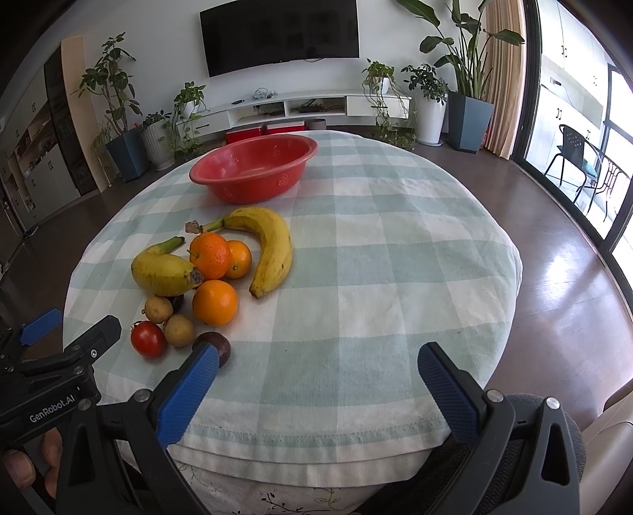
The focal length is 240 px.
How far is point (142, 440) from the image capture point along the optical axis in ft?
0.131

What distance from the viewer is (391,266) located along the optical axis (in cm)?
22.4

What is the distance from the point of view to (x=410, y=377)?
15.1 cm

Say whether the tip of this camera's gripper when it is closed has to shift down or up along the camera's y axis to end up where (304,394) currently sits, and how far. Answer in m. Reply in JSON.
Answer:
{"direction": "down", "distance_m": 0.044}

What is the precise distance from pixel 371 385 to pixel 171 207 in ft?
1.273

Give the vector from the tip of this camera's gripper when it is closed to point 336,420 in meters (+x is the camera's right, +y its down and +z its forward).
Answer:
(0.011, 0.057, 0.006)

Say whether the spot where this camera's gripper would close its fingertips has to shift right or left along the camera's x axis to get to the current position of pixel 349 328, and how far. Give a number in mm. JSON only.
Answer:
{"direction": "right", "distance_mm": 24}

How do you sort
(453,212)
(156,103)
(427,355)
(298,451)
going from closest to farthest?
1. (427,355)
2. (298,451)
3. (453,212)
4. (156,103)

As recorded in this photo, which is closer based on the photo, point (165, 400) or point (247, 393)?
point (165, 400)

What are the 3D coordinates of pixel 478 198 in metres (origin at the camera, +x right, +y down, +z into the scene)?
(0.994, -0.470, 1.200)

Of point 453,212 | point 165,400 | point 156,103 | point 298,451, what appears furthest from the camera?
point 156,103

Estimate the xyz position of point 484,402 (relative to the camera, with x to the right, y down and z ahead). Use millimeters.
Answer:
(54, 41, 57)

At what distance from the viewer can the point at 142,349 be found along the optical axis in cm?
15.6

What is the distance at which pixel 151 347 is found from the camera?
15.9 centimetres

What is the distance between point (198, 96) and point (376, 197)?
2.271 meters

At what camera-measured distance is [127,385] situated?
150 millimetres

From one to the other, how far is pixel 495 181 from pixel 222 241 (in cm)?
196.2

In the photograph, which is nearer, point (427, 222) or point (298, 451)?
point (298, 451)

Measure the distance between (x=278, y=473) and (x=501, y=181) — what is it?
6.894ft

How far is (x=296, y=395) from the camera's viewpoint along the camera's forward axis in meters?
0.149

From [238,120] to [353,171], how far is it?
6.879ft

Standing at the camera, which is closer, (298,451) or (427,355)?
(427,355)

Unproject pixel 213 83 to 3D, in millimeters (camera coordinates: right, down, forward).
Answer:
(-970, -1791, 1584)

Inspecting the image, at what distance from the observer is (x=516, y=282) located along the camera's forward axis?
0.207m

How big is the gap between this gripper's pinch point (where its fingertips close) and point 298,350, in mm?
51

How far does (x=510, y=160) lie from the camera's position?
5.566 feet

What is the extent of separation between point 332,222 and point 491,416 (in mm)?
250
